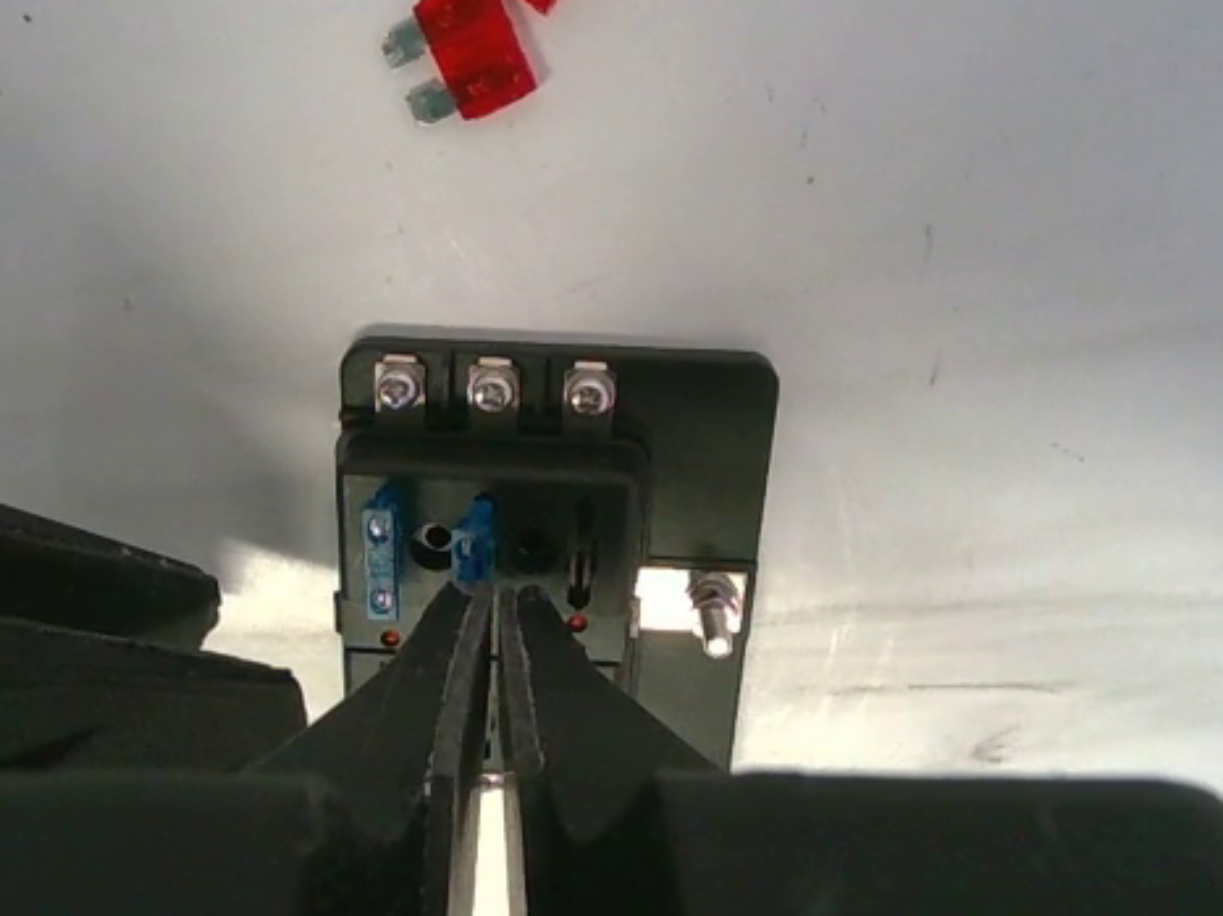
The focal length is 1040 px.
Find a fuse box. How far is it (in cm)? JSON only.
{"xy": [675, 437], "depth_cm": 16.6}
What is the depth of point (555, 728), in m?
0.091
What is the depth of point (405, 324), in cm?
16.9
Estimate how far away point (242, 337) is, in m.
0.171
